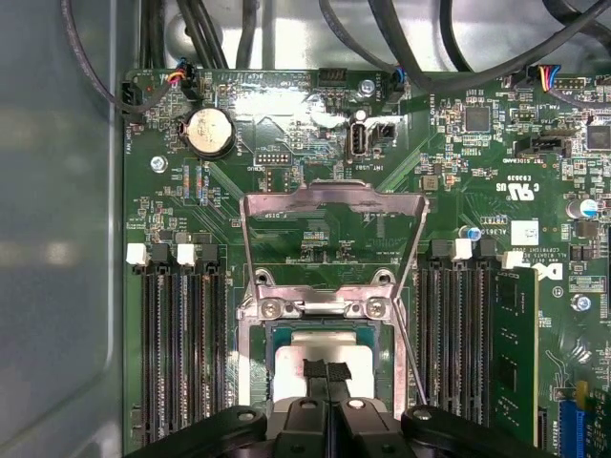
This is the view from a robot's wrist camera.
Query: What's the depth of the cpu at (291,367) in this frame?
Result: I'd estimate 164 mm.
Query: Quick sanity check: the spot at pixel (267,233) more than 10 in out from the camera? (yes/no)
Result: No.
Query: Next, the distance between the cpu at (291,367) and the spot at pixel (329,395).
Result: Looks like 42 mm.
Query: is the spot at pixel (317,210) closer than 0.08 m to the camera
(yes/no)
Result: No.
